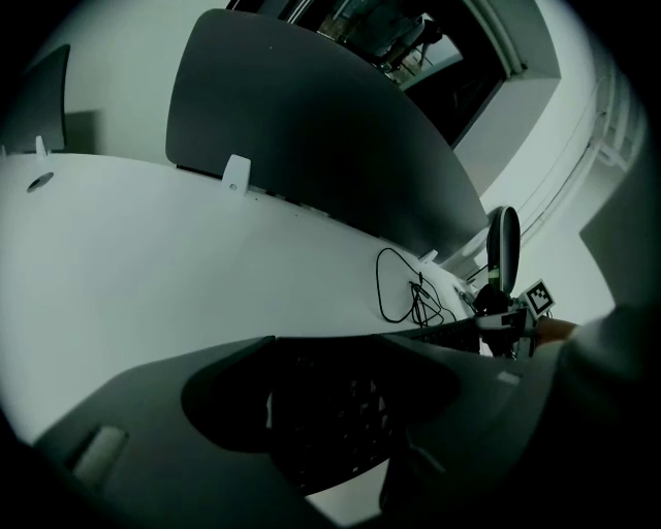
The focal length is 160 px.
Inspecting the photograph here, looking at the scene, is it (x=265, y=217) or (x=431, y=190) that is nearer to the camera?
(x=265, y=217)

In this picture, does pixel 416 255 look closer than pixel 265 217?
No

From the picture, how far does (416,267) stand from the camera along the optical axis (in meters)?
0.42

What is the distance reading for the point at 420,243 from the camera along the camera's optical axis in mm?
415

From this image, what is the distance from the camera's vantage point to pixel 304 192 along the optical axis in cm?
26.5

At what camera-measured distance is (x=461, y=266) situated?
811 millimetres

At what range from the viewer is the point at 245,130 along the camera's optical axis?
170 mm

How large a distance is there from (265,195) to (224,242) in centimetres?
14.1

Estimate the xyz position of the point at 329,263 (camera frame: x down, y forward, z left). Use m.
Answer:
(0.005, 0.237, -0.003)

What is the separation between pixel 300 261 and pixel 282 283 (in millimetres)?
45

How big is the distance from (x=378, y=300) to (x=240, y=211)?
0.838 feet

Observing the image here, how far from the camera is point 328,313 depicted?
180 millimetres

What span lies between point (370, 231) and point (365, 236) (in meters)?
0.03

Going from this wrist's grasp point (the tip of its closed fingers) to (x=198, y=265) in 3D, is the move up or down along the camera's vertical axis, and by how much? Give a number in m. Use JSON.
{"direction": "up", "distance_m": 0.049}

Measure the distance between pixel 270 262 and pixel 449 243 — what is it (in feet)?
1.75

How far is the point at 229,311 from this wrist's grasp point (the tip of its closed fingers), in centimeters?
10.0

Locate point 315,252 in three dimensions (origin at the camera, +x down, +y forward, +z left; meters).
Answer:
(-0.013, 0.236, 0.019)

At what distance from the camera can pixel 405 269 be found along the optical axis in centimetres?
36.7

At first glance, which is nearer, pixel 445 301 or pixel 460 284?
pixel 445 301

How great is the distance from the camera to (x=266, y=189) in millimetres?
249

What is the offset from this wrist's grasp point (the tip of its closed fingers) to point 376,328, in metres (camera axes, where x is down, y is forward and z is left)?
(0.040, 0.092, -0.060)

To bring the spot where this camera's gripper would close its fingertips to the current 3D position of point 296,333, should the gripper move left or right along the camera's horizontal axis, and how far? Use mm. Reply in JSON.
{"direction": "left", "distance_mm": 39}

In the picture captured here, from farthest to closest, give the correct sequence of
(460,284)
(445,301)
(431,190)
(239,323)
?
1. (460,284)
2. (445,301)
3. (431,190)
4. (239,323)

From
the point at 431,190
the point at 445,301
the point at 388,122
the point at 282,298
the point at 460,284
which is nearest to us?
the point at 282,298

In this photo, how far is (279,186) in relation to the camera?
24.9 centimetres

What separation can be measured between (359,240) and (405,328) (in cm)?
19.8

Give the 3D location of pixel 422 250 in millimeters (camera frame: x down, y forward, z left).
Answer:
(-33, 444, -298)
